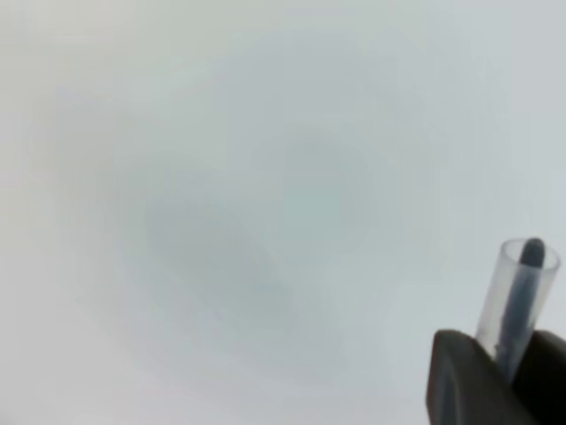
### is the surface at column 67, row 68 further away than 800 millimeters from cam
no

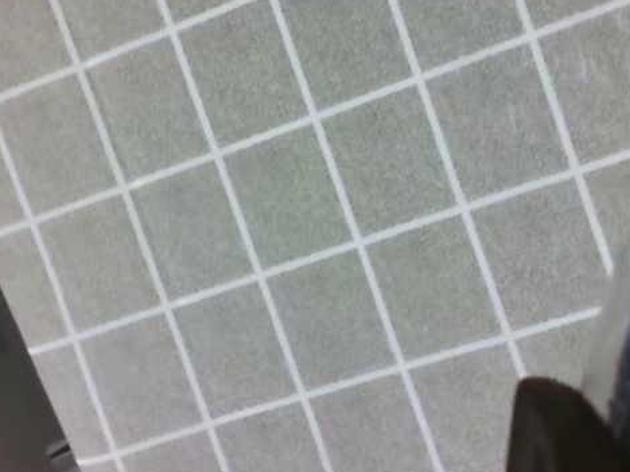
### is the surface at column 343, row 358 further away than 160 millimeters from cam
yes

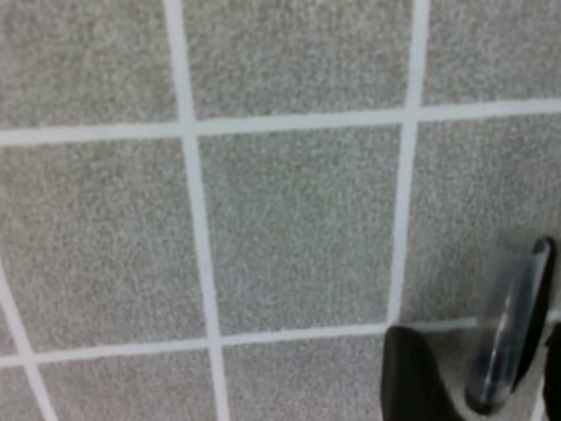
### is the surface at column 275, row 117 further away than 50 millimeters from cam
yes

